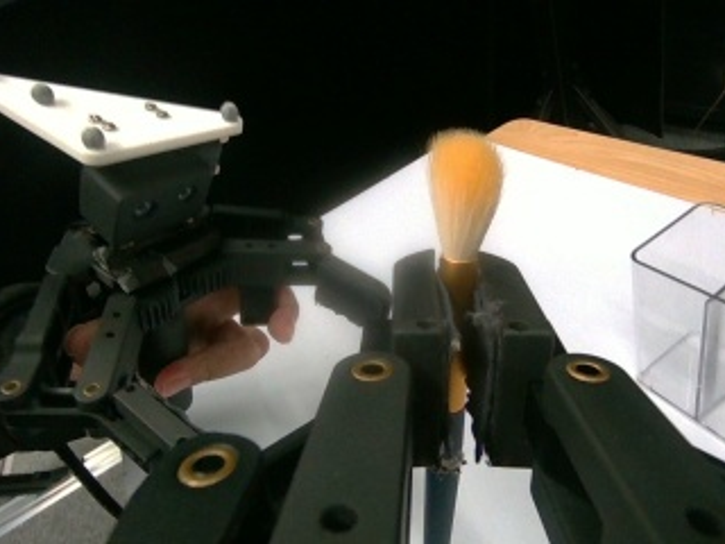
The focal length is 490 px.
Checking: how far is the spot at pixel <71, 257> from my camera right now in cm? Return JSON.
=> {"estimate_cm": 20.7}
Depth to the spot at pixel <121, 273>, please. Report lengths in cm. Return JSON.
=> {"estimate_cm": 19.7}
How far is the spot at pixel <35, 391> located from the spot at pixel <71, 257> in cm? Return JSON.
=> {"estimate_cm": 6.2}
